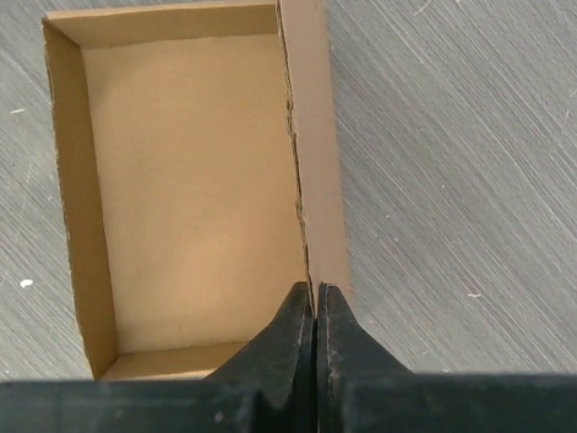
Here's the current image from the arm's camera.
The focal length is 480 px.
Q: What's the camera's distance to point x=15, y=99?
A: I'd estimate 40.1 centimeters.
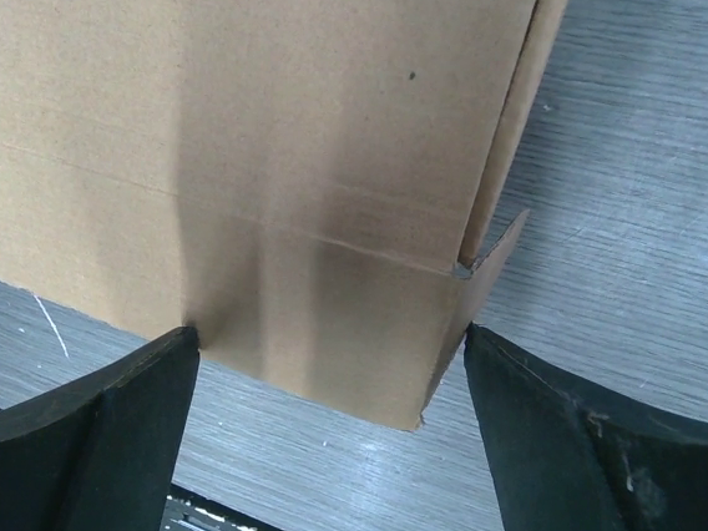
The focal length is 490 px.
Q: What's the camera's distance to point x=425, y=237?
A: I'd estimate 10.9 centimeters.
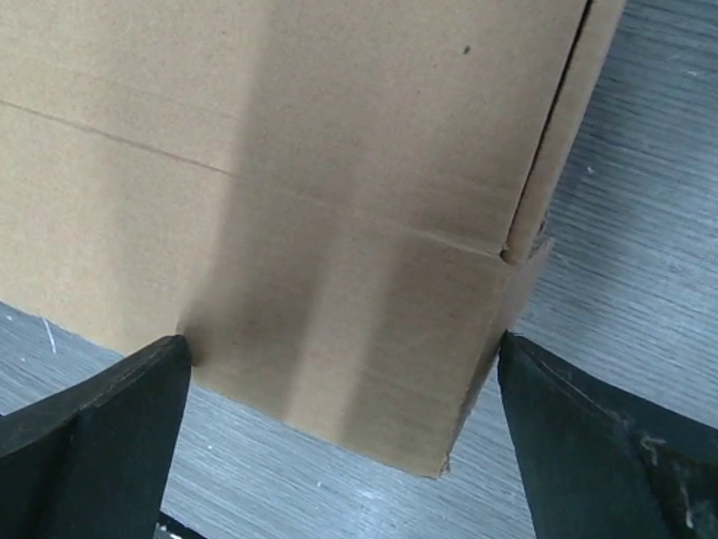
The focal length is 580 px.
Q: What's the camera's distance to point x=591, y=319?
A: I'd estimate 18.5 centimeters.
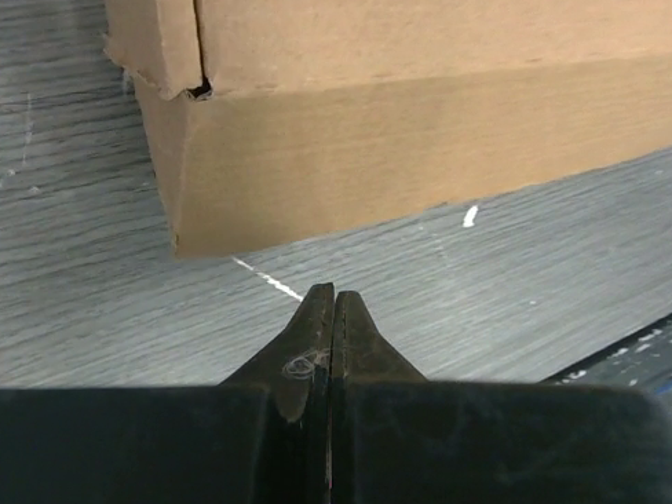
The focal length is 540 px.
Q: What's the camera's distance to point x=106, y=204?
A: I'd estimate 14.2 centimeters.
